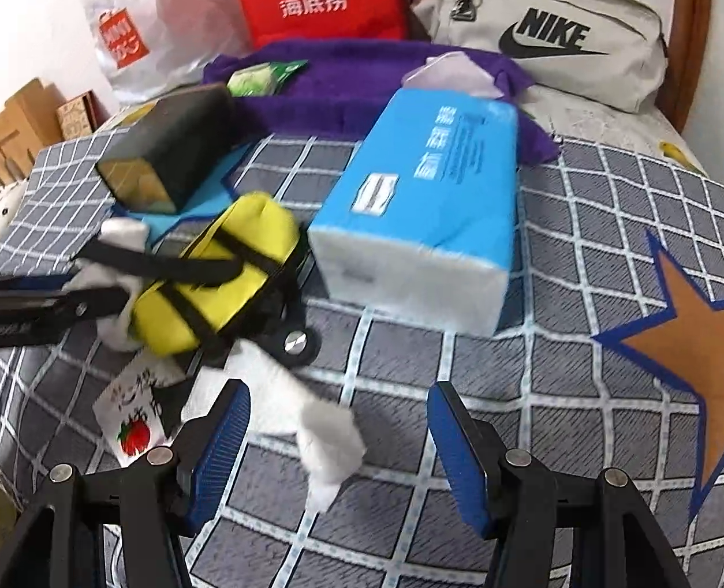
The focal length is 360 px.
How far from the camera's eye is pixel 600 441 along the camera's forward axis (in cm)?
12.0

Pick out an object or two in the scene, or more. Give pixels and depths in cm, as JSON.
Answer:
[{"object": "beige Nike bag", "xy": [551, 30], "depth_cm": 29.0}, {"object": "green packet", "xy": [262, 75], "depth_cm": 32.8}, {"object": "blue tissue pack", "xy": [423, 214], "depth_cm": 14.4}, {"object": "small strawberry card", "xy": [135, 411], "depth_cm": 15.7}]

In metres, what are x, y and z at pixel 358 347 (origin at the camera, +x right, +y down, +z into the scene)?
(-0.002, 0.026, 0.172)

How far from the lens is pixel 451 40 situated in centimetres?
35.2

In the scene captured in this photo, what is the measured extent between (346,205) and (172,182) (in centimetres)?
16.9

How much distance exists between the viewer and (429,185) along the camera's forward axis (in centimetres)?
15.2

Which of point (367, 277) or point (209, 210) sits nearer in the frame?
point (367, 277)

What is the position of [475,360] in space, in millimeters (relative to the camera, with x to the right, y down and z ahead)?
(54, 31, 162)

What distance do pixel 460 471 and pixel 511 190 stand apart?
12.5 cm

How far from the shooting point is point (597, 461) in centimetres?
11.5

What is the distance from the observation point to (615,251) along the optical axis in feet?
0.640

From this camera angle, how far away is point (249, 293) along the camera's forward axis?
17.3 cm

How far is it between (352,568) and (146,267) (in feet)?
0.634

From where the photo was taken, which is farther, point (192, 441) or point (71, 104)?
point (71, 104)

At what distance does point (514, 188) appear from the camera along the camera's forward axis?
154mm

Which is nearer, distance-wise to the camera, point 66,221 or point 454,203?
point 454,203

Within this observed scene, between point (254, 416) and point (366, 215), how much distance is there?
103 mm

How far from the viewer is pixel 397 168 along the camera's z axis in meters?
0.161
